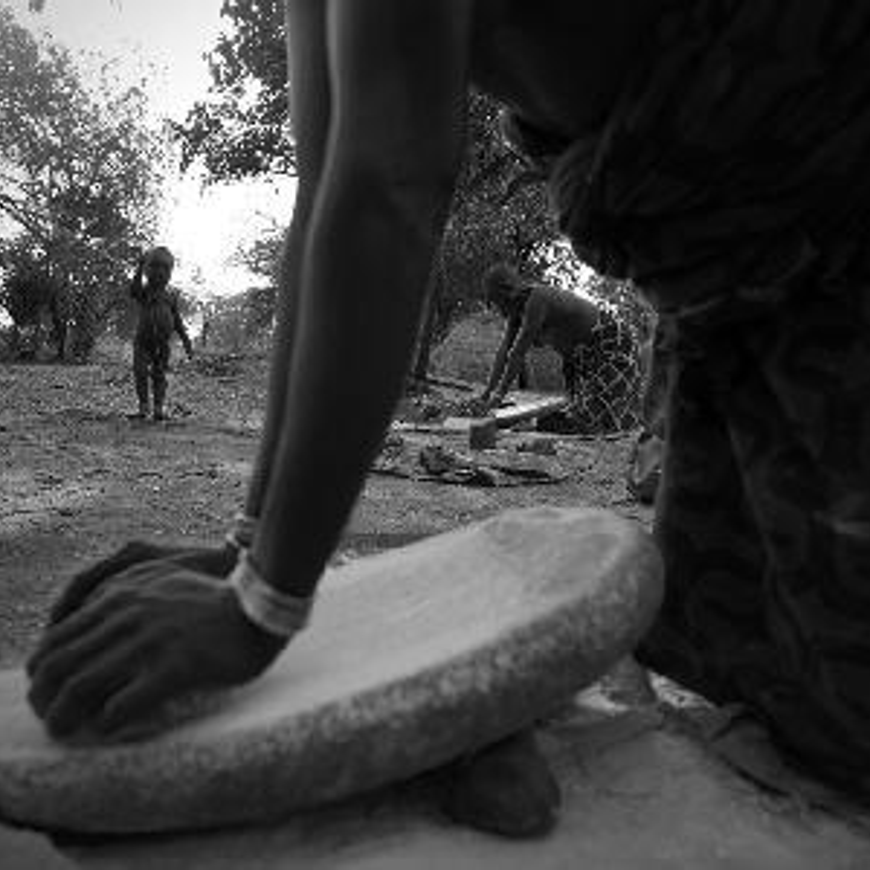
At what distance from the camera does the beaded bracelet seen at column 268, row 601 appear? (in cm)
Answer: About 88.6cm
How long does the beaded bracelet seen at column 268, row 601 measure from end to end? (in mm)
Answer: About 65mm
